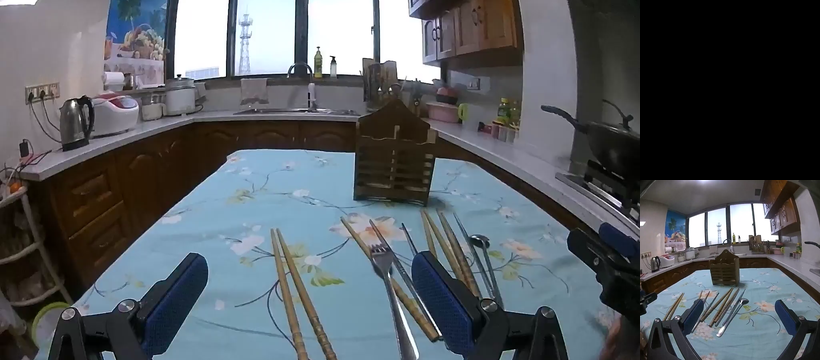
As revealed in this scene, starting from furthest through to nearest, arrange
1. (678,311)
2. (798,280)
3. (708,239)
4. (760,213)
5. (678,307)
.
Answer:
(708,239)
(760,213)
(798,280)
(678,307)
(678,311)

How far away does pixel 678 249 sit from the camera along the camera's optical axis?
198.0 centimetres

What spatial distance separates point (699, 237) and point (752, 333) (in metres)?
2.575

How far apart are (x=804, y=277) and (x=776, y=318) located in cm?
30.0

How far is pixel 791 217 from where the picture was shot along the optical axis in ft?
2.272

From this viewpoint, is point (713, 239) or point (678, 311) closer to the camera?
point (678, 311)

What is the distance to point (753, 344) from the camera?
12.0 centimetres

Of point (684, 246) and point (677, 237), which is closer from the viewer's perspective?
point (677, 237)

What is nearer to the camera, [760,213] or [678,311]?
[678,311]

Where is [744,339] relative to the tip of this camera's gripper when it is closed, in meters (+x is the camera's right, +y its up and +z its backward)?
(0.013, -0.107, -0.012)

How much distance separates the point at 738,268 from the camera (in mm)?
440

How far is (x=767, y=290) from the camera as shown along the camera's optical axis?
0.335 meters

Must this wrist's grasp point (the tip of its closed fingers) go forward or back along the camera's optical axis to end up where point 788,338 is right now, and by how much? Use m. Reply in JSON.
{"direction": "back", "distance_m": 0.019}

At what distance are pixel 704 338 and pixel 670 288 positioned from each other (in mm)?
438

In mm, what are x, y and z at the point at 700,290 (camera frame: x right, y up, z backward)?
(-150, -101, -409)

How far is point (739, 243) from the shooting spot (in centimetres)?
193.4

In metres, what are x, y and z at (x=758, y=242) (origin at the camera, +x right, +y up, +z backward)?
(0.581, 0.570, -1.652)

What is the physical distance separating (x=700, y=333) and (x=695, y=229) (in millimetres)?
2683

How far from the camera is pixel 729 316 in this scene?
222mm

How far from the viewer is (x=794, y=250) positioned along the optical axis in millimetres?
1156

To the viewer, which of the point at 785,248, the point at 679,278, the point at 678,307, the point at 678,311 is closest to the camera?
the point at 678,311

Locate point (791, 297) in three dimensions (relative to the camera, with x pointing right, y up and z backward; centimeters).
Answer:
(23.7, -10.2, -25.3)

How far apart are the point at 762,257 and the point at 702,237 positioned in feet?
5.765

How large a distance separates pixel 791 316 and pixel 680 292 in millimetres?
477

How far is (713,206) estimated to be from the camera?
76.18 inches

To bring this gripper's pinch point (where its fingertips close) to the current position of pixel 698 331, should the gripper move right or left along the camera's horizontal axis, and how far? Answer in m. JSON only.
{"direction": "left", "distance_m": 0.101}

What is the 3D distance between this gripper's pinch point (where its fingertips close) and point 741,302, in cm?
17.5
